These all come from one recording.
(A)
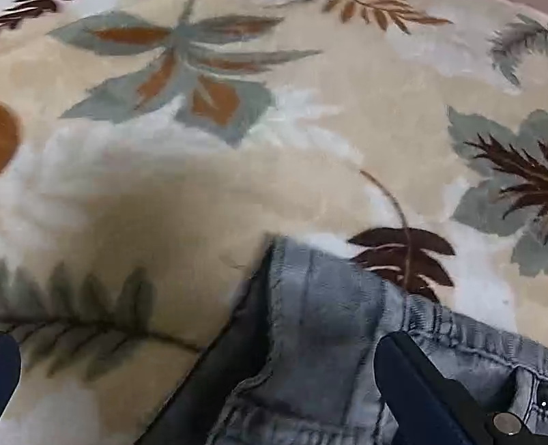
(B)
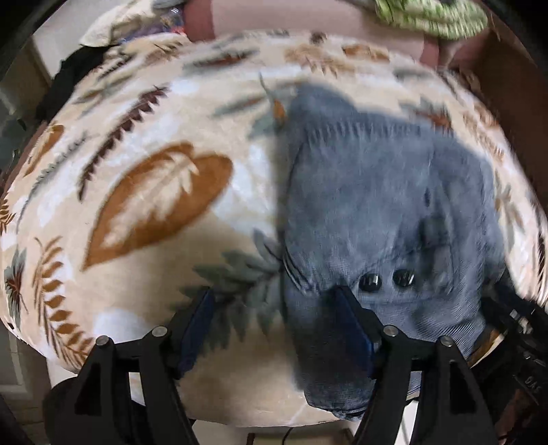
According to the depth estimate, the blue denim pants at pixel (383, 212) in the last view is 117mm from the camera.
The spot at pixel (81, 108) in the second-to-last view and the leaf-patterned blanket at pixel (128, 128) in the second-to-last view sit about 36mm from each other.
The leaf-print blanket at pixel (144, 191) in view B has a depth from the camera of 163mm.
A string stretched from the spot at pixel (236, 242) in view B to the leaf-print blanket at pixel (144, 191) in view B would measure 104mm.
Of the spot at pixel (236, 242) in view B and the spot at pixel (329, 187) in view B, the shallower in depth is the spot at pixel (329, 187) in view B.
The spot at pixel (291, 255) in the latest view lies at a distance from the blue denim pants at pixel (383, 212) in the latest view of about 63mm.
